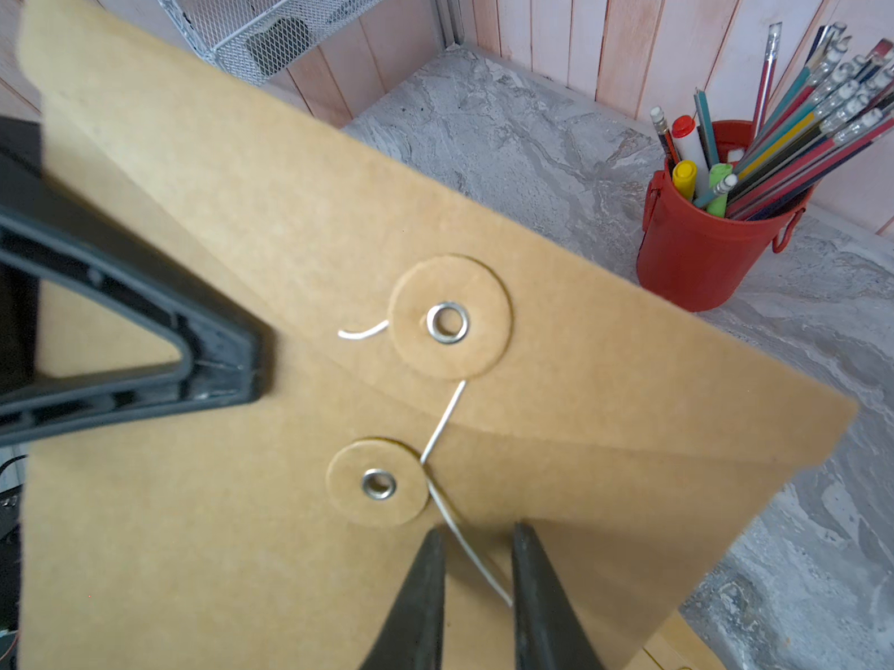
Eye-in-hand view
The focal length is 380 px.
> Shift needed to aim at the flap disc at pixel (449, 319), excluding any forward motion? Give it in centimetres. Format: JSON Count left and down as positive.
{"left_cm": 1, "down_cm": -6}
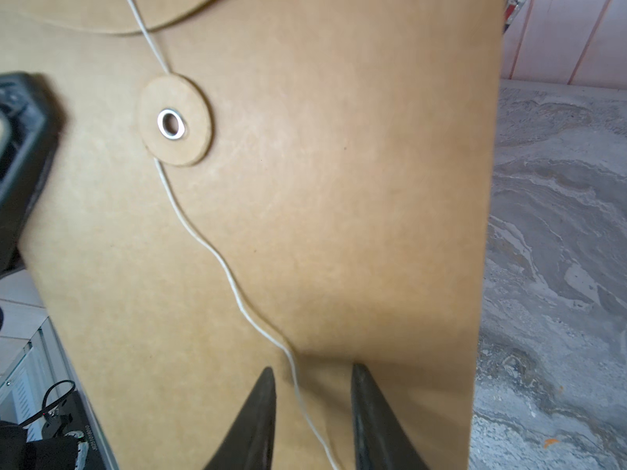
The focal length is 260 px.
> Shift needed to aim at the button disc at pixel (175, 122), excluding any forward motion? Give it in centimetres. Format: JSON Positive means left and down.
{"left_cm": 4, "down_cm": -8}
